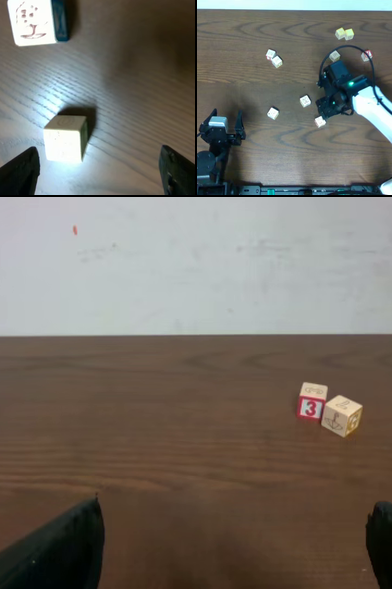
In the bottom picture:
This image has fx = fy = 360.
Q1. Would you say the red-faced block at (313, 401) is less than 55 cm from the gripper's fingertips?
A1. Yes

